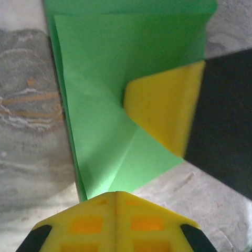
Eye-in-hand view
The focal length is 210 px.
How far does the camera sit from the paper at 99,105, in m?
0.094 metres, roughly.
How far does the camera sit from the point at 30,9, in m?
0.067 metres, roughly.
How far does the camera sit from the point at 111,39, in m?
0.089 metres, roughly.
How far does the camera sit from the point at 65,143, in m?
0.089 metres, roughly.
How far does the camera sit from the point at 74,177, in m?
0.097 metres, roughly.
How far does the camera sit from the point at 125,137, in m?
0.110 metres, roughly.
